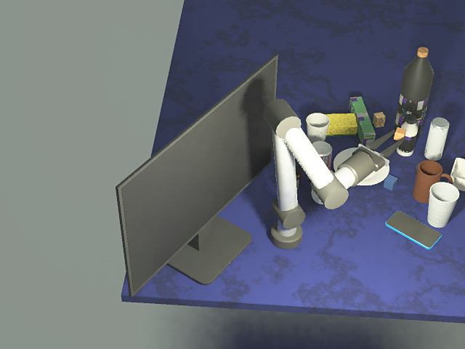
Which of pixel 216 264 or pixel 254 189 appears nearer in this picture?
pixel 216 264

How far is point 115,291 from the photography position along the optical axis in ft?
11.04

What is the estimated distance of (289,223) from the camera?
221.5 centimetres

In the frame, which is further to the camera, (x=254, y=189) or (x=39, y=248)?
(x=39, y=248)

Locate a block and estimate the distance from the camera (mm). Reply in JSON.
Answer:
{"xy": [378, 119], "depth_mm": 2633}

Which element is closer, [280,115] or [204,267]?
[280,115]

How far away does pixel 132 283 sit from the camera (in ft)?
6.60

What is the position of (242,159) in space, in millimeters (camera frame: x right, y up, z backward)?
(26, 39, -2220)

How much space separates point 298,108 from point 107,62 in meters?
2.00

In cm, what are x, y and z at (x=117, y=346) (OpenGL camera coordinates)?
(-43.6, -65.1, -317.3)

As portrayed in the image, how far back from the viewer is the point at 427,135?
2629 millimetres

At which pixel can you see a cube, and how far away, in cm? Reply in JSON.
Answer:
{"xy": [390, 182], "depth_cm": 243.4}

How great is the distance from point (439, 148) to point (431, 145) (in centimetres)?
2.6

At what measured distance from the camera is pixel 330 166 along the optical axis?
8.282ft

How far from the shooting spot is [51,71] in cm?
441.9

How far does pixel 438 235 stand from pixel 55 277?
1715 mm

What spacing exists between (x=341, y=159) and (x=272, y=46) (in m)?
0.63

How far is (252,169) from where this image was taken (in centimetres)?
229.8

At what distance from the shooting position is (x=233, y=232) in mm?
2314
